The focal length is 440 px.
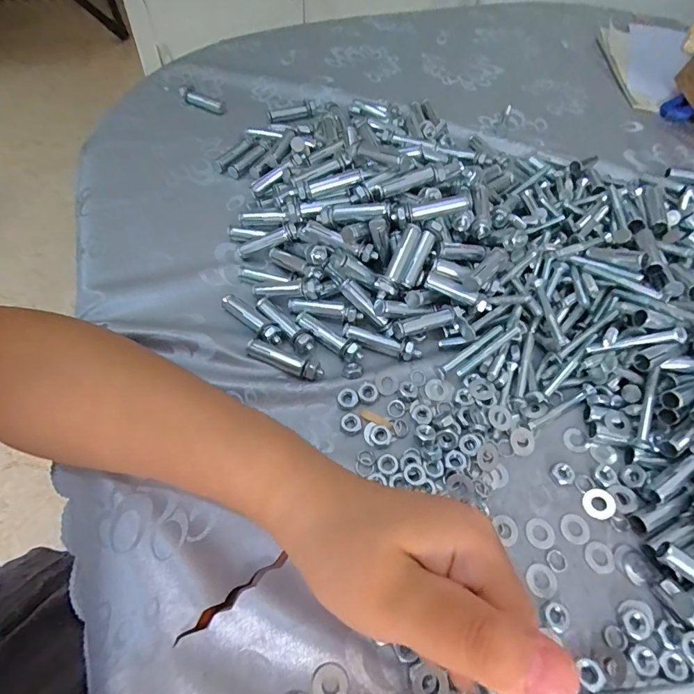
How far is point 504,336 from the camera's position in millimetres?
293

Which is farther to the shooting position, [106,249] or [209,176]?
[209,176]

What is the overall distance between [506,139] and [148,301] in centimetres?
38.0

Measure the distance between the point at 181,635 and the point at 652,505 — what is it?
0.26 meters

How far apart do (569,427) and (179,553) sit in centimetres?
24.7

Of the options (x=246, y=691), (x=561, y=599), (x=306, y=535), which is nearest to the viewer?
(x=306, y=535)

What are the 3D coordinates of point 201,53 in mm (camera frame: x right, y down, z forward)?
(-177, -356, 529)

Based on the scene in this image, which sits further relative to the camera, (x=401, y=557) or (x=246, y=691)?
(x=246, y=691)

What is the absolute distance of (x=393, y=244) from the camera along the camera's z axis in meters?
0.32

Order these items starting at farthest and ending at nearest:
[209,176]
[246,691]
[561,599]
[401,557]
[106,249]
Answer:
[209,176]
[106,249]
[561,599]
[246,691]
[401,557]

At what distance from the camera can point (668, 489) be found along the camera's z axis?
0.813 ft

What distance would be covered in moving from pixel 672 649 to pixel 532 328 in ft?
0.63

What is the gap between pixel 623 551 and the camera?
247mm

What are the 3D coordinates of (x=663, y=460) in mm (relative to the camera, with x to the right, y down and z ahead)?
(192, 69, 265)

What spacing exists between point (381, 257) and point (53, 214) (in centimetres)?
137.3

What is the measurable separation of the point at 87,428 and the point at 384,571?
15.9 cm

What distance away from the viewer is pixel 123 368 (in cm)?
23.1

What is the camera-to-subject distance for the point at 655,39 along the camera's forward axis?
60.7 centimetres

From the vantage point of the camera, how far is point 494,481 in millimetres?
262

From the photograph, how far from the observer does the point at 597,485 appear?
26.5 cm

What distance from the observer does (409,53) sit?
0.55 meters

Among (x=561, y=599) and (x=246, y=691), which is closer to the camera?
(x=246, y=691)

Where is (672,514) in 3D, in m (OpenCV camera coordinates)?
(0.186, 0.096, 0.249)
